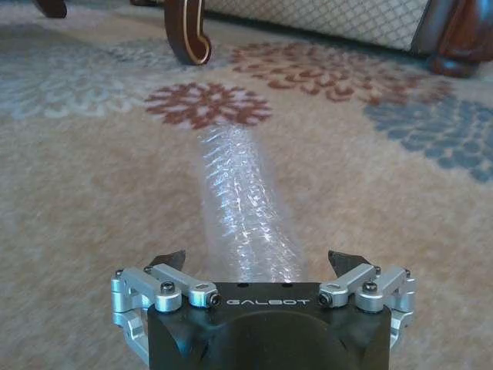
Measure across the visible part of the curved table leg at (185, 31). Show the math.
Physical size ≈ 7.9 cm
Edge pixels: (167, 35), (202, 29)
Size in pixels = √((202 - 167)² + (35 - 29)²) = 36 px
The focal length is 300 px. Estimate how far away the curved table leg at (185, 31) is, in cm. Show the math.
Distance = focal length × physical size / size in pixels = 300 × 7.9 / 36 = 65.8 cm
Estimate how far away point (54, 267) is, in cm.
23.8
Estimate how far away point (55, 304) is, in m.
0.213
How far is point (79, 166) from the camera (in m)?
0.353
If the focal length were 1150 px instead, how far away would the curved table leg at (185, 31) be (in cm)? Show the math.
Distance = focal length × physical size / size in pixels = 1150 × 7.9 / 36 = 252.4 cm
